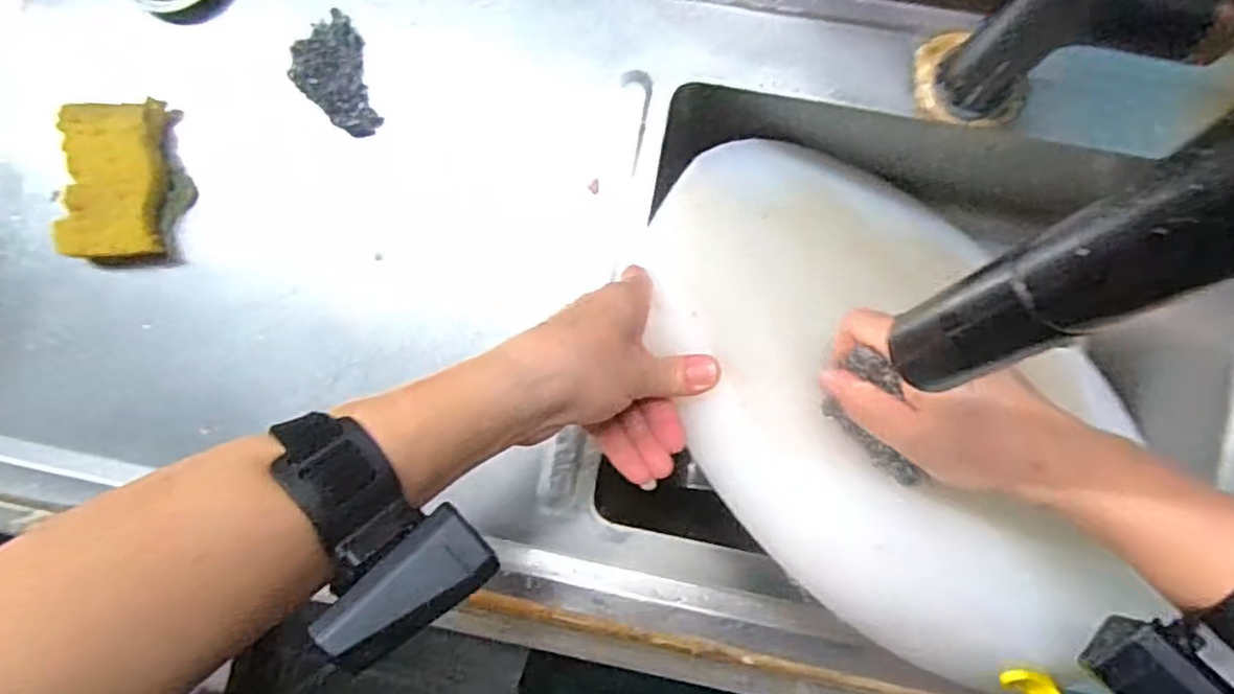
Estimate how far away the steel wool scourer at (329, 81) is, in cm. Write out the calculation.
Opposite edges: (294, 41), (375, 134)
Physical span ≈ 8.4 cm
Apparent span = √((375 - 294)² + (134 - 41)²) = 123 px
Focal length ≈ 740 px
Distance = focal length × physical span / apparent span = 740 × 8.4 / 123 = 50.5 cm
